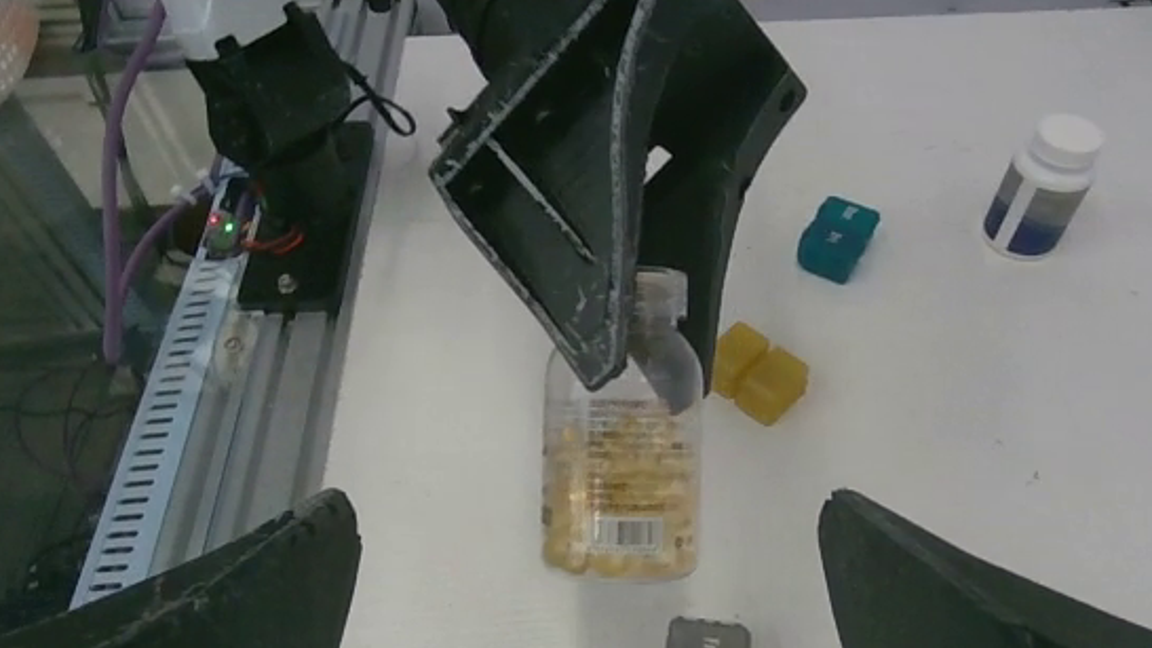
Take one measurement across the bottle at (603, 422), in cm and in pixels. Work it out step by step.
True size ≈ 4.7 cm
Opposite edges: (544, 420), (698, 426)
Size in pixels = sqrt((698 - 544)^2 + (426 - 420)^2) = 154 px
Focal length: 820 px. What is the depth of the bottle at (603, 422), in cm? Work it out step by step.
Distance = focal length * true size / size in pixels = 820 * 4.7 / 154 = 25.0 cm
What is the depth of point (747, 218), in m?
0.597
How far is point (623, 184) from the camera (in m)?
0.226
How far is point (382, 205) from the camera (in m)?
0.614
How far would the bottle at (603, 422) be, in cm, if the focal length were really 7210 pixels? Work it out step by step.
Distance = focal length * true size / size in pixels = 7210 * 4.7 / 154 = 220.0 cm
